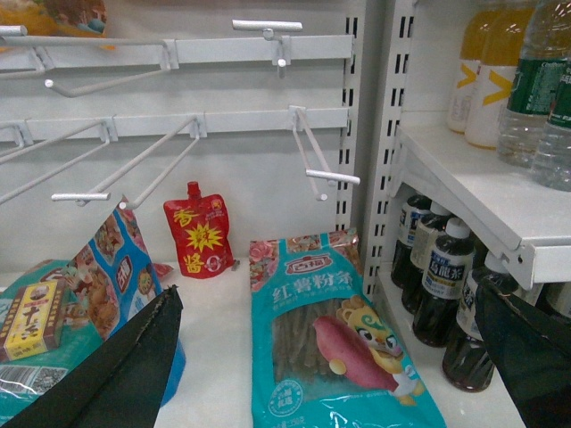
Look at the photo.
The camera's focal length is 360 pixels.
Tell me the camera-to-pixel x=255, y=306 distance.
around 547mm
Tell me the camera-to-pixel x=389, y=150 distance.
around 616mm
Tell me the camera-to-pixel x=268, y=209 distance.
around 651mm
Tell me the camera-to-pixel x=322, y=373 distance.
around 413mm
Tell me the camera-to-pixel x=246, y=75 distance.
around 525mm
